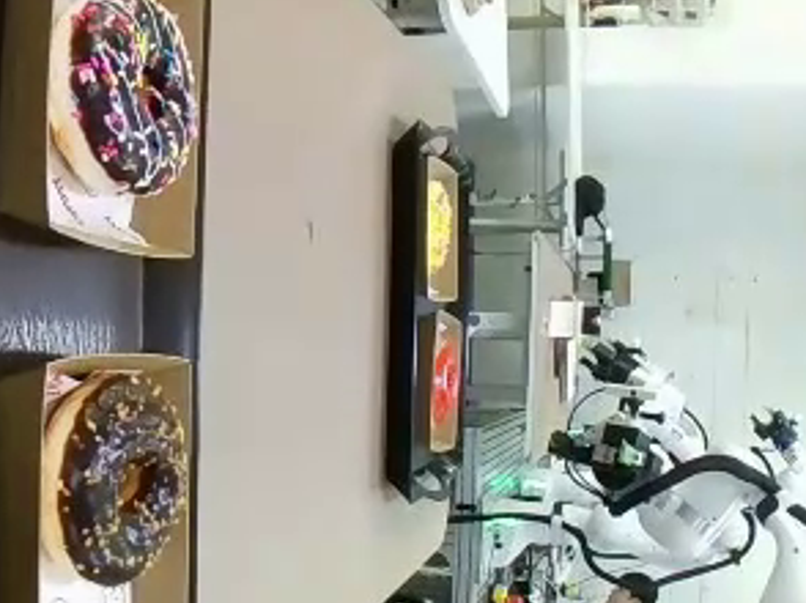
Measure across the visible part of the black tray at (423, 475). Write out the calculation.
True size ≈ 38.2 cm
Edges: (424, 497), (434, 130)
Size in the image = √((434 − 424)² + (497 − 130)²) = 367 px
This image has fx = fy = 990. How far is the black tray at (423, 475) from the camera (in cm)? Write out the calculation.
Depth = focal length × true size / size in the image = 990 × 38.2 / 367 = 103.0 cm
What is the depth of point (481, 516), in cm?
265.8
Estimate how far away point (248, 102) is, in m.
0.613
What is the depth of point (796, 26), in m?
3.788
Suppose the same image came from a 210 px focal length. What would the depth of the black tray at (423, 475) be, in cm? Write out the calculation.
Depth = focal length × true size / size in the image = 210 × 38.2 / 367 = 21.9 cm
